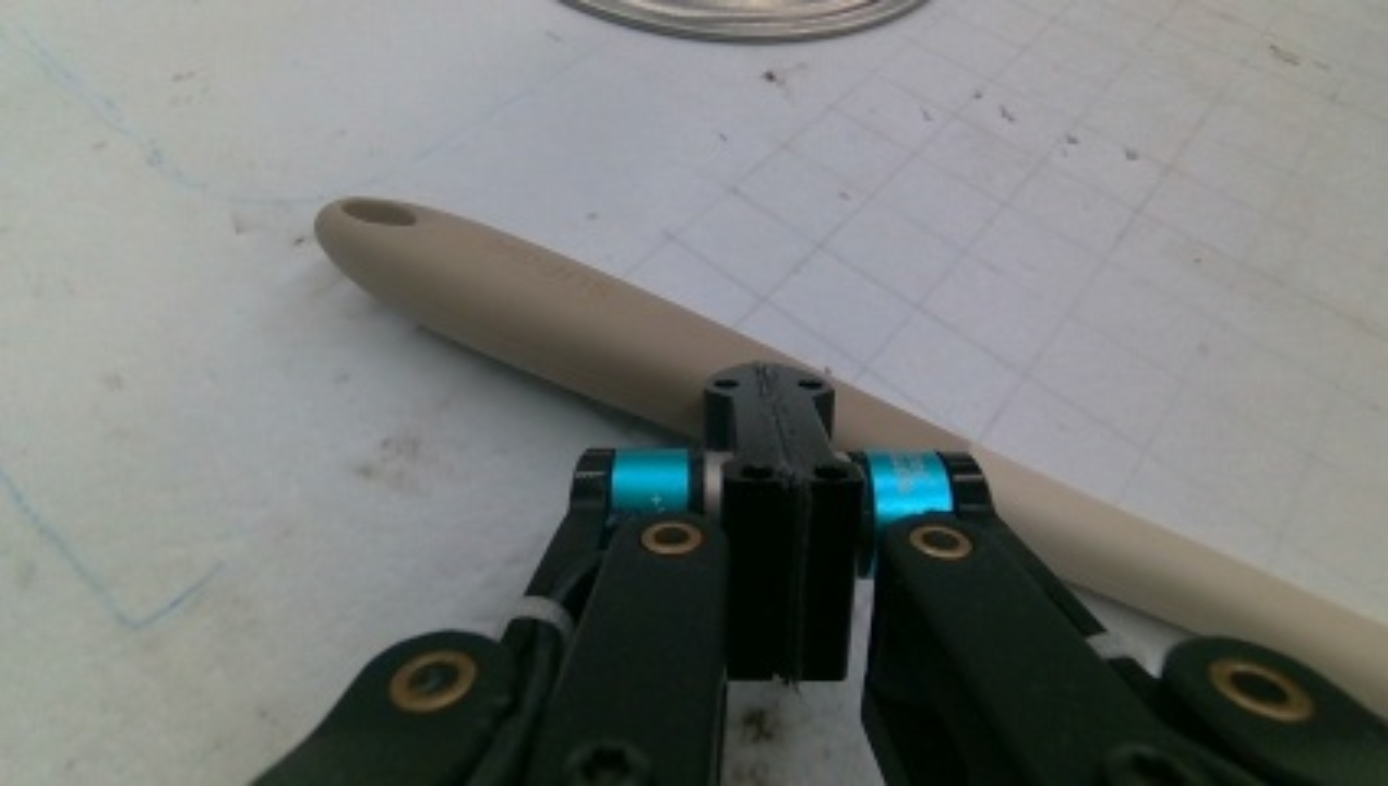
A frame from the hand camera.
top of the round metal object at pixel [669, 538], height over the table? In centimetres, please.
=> 3.9 centimeters.
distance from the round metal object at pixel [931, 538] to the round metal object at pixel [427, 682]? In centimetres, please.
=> 5.0 centimeters.
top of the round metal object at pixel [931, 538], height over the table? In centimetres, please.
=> 4.0 centimeters.
